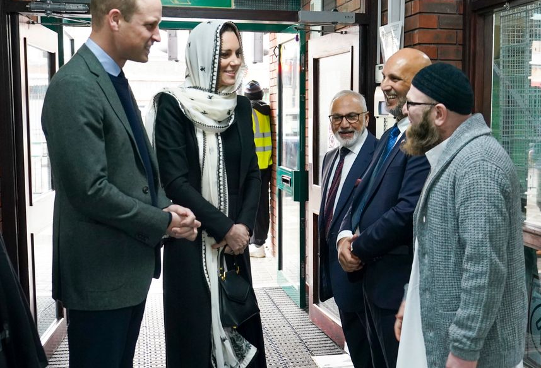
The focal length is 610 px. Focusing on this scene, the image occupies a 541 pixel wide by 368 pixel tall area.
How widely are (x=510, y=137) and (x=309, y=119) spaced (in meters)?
1.68

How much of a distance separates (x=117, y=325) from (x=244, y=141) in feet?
3.03

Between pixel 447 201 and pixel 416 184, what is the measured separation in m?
0.59

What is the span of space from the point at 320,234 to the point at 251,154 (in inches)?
27.5

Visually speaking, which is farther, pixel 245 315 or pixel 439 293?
pixel 245 315

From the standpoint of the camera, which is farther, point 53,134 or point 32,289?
point 32,289

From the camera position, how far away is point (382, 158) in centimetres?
242

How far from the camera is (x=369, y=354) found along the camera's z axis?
288 centimetres

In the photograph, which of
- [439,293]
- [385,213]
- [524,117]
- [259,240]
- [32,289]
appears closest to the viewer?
[439,293]

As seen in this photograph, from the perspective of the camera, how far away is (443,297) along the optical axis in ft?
5.35

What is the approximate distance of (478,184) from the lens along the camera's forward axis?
1.54 m

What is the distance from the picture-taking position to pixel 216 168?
7.76ft

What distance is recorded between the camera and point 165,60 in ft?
44.9

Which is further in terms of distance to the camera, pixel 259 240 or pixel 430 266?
pixel 259 240

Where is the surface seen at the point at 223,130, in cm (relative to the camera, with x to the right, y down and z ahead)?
(-18, -21, 238)

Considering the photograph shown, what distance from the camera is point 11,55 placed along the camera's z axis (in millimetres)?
3179

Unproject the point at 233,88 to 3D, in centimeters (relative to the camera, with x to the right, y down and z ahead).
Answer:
(-14, -37, 241)

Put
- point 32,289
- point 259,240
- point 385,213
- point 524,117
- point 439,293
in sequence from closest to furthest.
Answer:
point 439,293 < point 385,213 < point 524,117 < point 32,289 < point 259,240

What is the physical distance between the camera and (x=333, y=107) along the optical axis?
297 centimetres

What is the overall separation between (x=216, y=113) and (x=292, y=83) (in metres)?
2.32

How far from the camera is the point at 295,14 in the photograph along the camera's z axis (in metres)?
3.44

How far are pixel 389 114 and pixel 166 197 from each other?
5.16ft

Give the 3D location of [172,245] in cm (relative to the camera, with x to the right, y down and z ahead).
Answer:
(-37, 23, 234)
